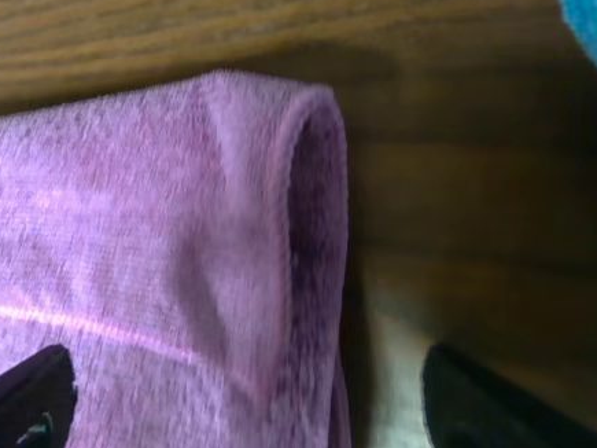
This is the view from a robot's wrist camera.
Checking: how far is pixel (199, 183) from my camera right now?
approximately 101 millimeters
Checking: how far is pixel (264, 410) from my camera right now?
approximately 99 millimeters
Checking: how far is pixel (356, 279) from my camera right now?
approximately 111 millimeters
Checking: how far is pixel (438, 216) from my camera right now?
approximately 103 millimeters
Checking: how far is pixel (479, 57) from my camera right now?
approximately 99 millimeters
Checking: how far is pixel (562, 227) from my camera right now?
approximately 95 millimeters
